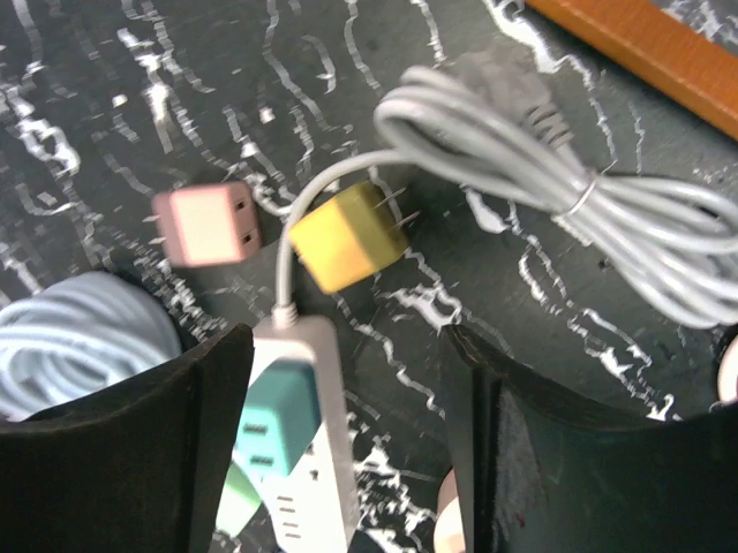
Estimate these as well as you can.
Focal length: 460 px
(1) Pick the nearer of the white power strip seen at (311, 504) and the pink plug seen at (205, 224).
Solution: The closer one is the pink plug.
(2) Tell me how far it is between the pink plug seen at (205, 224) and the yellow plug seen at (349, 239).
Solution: It's about 0.078m.
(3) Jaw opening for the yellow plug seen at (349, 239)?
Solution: The yellow plug seen at (349, 239): about 0.050m.
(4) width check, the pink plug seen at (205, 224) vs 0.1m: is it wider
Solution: No
